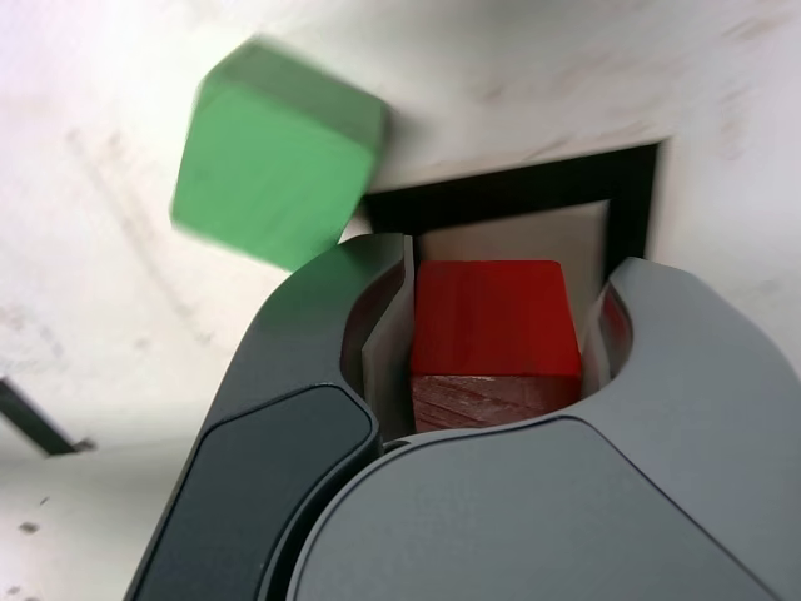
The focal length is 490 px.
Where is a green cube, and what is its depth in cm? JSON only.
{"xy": [277, 155], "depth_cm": 10.8}
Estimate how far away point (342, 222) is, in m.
0.117
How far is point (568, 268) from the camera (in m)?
0.171
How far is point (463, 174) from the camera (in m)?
0.149
